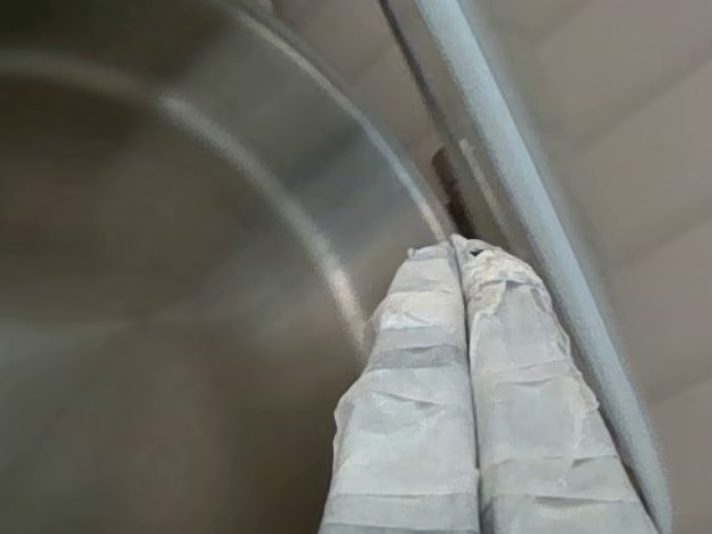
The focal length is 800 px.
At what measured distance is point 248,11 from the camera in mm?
419

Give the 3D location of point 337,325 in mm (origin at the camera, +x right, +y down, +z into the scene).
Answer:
(-10, 34, 461)

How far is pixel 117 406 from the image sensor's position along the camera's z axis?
36.3 cm

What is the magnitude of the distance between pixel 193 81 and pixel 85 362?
6.43 inches

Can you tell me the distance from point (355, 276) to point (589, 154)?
153mm

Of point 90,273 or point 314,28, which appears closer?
point 90,273

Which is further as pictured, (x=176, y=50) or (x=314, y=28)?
(x=314, y=28)

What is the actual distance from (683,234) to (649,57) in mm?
101

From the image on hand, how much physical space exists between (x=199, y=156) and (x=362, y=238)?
102 mm

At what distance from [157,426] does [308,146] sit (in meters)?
0.180

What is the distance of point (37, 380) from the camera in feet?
1.144

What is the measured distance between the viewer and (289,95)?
447 millimetres

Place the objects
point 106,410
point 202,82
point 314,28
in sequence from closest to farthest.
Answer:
point 106,410 → point 202,82 → point 314,28

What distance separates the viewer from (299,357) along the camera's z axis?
0.435 meters

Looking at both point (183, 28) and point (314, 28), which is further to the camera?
point (314, 28)

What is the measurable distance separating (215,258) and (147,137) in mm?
73

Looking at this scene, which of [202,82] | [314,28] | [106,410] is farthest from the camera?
[314,28]

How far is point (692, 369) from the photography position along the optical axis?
41.4 cm

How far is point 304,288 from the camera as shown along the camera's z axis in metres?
0.462

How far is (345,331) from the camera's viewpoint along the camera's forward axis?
1.514 feet

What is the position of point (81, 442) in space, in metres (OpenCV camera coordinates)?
(-0.117, 0.076, 0.346)

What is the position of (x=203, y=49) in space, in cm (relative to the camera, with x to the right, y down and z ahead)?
(-7.9, -11.3, 42.6)

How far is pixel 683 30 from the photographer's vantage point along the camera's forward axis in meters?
0.427
